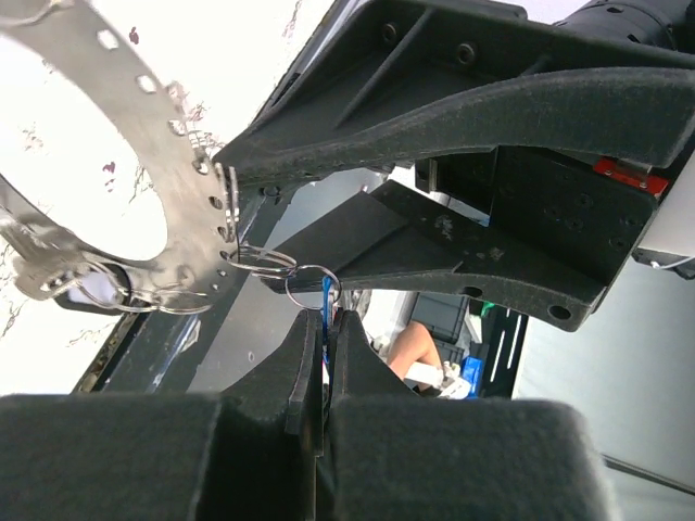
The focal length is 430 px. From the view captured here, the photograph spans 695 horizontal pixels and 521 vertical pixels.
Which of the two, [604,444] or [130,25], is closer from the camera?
[130,25]

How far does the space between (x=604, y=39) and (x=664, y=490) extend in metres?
3.289

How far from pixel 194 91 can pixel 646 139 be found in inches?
11.95

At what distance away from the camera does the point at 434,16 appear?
12.7 cm

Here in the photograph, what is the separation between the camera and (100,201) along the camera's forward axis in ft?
0.866

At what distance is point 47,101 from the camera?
0.213 metres

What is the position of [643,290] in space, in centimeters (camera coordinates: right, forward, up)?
(202.6, 292.0, -17.0)

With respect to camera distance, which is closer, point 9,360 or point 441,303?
point 9,360

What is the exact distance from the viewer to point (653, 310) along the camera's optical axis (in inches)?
112.64

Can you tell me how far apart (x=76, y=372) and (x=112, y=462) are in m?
0.315

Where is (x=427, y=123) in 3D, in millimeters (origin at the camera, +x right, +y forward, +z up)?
(20, 110, 37)

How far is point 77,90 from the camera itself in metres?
0.226

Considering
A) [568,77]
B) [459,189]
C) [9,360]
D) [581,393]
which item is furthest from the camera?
[581,393]

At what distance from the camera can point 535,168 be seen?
0.461 feet

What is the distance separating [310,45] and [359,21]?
384 mm

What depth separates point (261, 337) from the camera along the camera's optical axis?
616 mm

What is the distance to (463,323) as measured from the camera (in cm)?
251.6

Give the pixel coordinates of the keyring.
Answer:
(231, 200)
